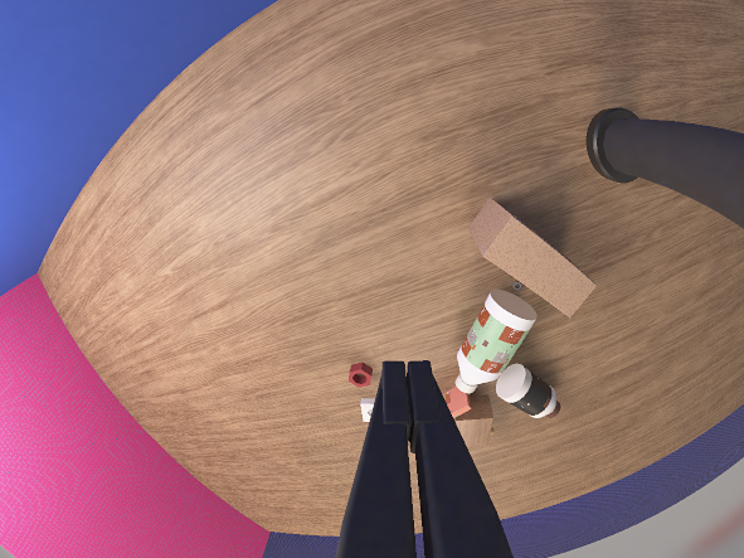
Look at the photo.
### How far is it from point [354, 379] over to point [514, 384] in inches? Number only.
9.0

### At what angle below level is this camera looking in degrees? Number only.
64

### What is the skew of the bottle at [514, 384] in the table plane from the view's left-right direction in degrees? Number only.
35

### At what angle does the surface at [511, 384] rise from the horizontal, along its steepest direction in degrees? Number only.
90

